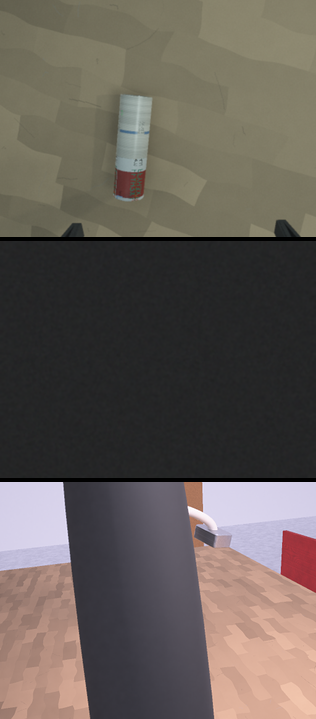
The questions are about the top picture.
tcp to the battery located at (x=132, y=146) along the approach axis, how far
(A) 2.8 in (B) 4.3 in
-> A
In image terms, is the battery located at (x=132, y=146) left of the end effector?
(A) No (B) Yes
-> B
